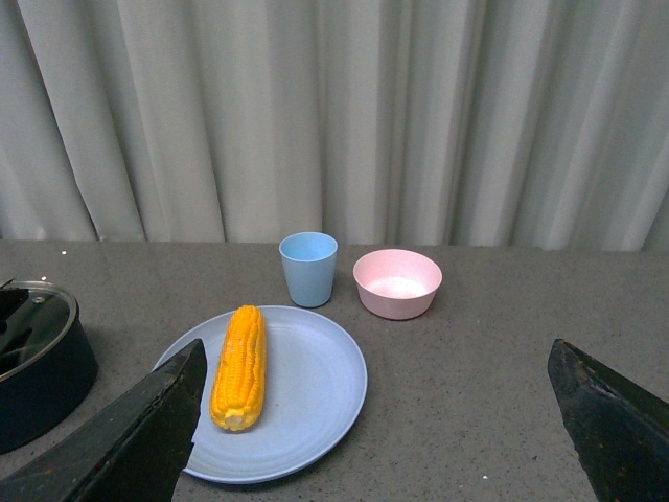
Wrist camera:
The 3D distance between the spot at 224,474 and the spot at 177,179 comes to 47 centimetres.
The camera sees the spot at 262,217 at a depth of 71 centimetres.
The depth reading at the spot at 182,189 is 67 centimetres.
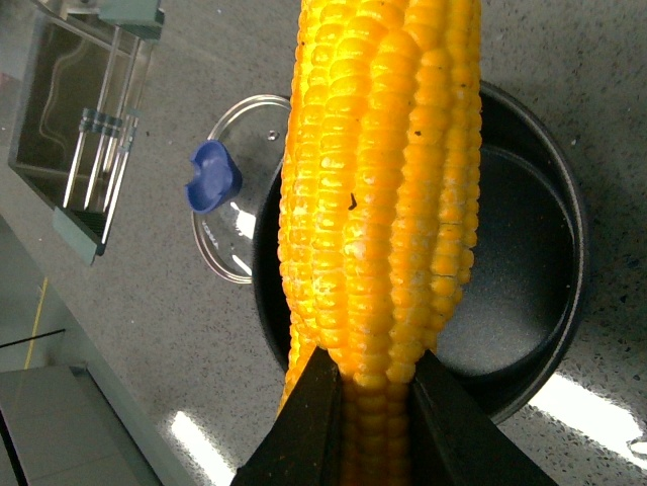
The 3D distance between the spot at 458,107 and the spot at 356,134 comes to 2 centimetres.
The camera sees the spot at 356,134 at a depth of 8 centimetres.
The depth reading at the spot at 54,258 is 69 centimetres.
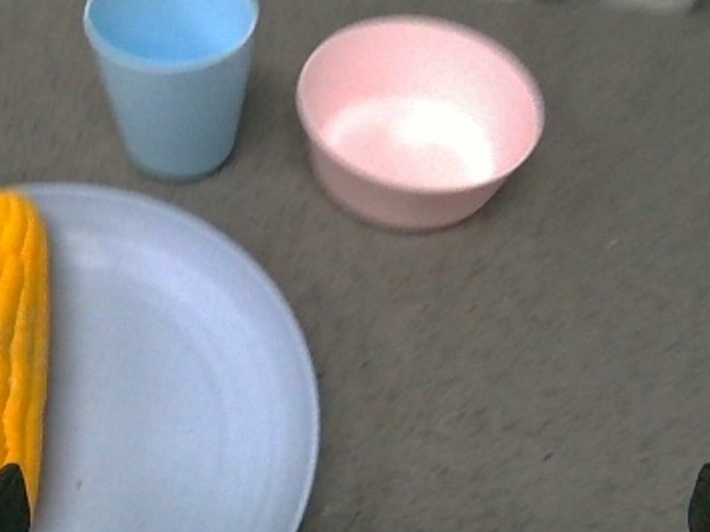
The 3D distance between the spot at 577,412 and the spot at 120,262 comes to 21 centimetres.
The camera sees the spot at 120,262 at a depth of 36 centimetres.
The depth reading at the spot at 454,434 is 34 centimetres.
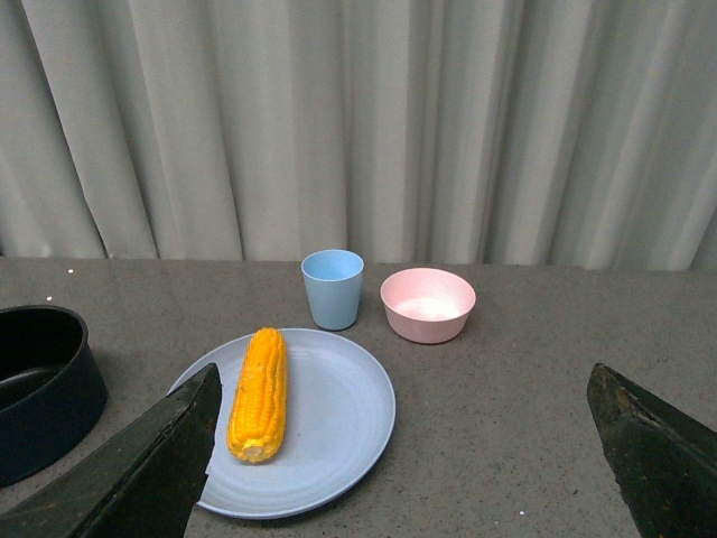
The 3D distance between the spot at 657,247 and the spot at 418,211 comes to 39 centimetres.
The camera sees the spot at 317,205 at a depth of 68 centimetres.
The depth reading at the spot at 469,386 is 48 centimetres.
